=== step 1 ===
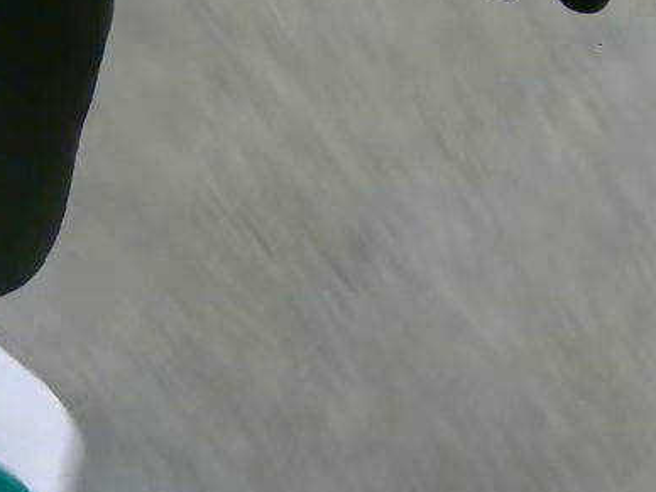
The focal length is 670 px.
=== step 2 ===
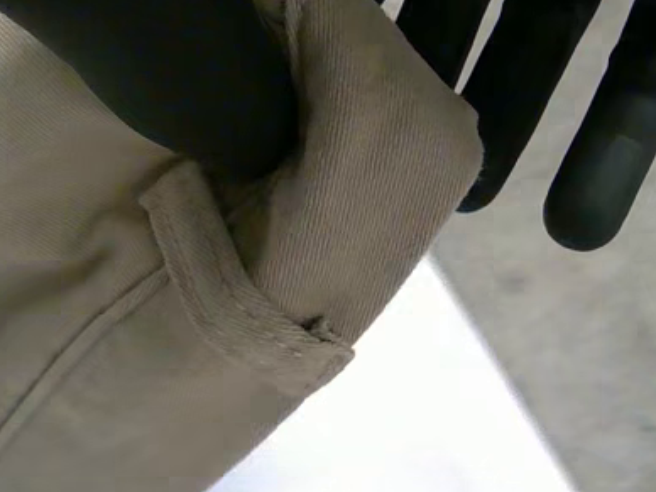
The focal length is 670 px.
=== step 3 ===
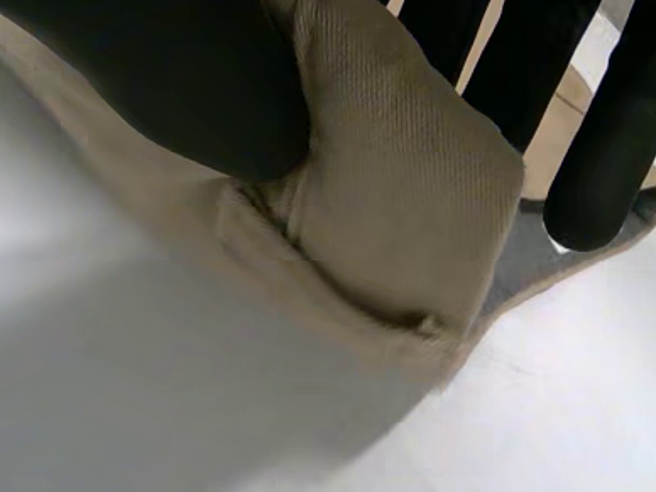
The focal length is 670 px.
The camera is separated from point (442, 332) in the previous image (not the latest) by 69.9 cm.
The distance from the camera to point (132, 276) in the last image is 18.5 cm.
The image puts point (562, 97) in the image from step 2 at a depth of 68.2 cm.
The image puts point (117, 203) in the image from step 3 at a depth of 19.5 cm.
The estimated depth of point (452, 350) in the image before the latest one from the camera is 69.0 cm.
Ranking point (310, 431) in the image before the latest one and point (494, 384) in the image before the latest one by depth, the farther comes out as point (494, 384) in the image before the latest one.
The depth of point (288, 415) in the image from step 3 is 18.6 cm.
